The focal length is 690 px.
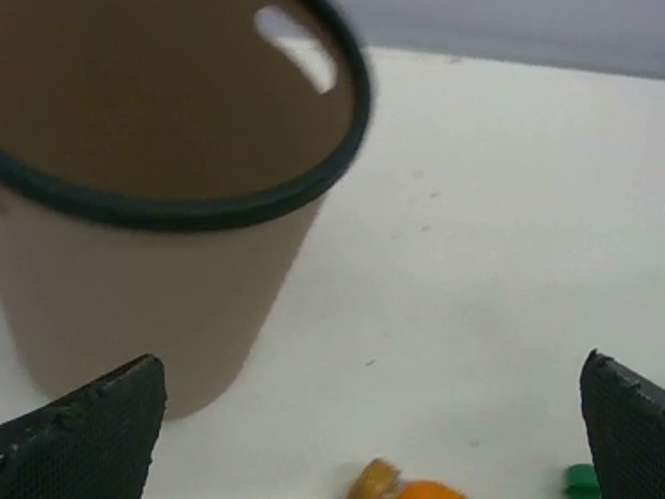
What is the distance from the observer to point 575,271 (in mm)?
640

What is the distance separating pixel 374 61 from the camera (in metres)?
0.748

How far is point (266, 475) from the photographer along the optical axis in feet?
1.498

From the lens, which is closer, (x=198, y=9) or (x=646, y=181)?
(x=198, y=9)

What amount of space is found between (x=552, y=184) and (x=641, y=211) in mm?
107

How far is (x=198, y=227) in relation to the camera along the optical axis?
0.264 m

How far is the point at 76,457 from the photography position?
11.4 centimetres

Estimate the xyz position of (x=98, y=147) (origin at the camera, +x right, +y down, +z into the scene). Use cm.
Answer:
(-14.0, -6.0, 43.2)

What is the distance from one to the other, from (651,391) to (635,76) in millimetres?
923

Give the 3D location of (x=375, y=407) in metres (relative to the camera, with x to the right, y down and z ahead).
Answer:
(0.032, 0.117, 0.505)

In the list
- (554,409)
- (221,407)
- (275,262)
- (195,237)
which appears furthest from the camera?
(554,409)

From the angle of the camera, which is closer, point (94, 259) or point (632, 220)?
point (94, 259)

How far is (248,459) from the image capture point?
1.512ft

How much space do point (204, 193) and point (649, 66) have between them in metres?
0.720

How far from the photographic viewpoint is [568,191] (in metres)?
0.705

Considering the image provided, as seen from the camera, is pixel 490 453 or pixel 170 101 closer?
pixel 170 101

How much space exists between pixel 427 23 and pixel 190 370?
547mm

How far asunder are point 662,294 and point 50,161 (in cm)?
55.1

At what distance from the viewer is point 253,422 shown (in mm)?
477

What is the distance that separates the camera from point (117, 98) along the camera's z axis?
421 millimetres

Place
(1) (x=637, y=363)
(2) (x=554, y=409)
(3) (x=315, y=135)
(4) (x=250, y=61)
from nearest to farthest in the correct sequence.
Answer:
(3) (x=315, y=135), (4) (x=250, y=61), (2) (x=554, y=409), (1) (x=637, y=363)

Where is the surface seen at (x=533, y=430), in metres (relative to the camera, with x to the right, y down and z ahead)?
(0.158, 0.143, 0.525)

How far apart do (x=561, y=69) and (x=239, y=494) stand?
64.5 cm
